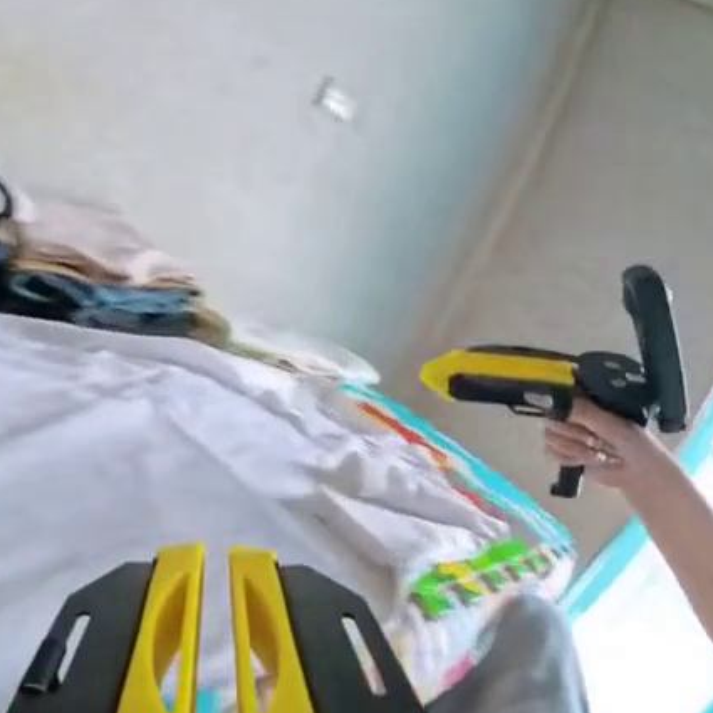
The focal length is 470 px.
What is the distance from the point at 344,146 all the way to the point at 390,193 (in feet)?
1.027

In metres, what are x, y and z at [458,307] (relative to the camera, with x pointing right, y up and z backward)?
(0.530, 0.267, -2.547)

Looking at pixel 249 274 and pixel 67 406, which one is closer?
pixel 67 406

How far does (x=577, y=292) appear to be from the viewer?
7.358 ft

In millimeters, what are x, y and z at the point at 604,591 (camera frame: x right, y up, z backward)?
(1254, -982, -1966)

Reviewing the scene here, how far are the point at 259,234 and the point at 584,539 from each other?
1871 mm

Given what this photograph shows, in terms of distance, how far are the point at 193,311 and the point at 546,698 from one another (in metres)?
0.966

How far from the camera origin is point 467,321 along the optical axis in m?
2.508

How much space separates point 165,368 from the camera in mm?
681

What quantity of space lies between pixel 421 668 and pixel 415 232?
1930 mm

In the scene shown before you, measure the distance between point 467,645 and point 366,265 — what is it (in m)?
1.659

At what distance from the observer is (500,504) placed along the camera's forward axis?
0.944 m

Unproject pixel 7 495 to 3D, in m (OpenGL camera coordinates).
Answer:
(-0.250, -0.084, -0.268)

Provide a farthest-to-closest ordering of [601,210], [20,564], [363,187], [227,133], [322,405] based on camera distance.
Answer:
[601,210]
[363,187]
[227,133]
[322,405]
[20,564]

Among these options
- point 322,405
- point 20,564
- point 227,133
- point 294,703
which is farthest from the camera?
point 227,133

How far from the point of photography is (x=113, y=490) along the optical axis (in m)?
0.347

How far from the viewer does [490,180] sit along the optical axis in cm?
238.1

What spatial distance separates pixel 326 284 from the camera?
1.863m

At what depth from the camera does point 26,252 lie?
27.85 inches

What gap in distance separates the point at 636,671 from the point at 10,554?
2756 mm

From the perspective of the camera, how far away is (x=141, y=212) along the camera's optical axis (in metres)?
1.221

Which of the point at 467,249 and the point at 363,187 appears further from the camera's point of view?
the point at 467,249

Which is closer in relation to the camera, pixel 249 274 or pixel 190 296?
pixel 190 296
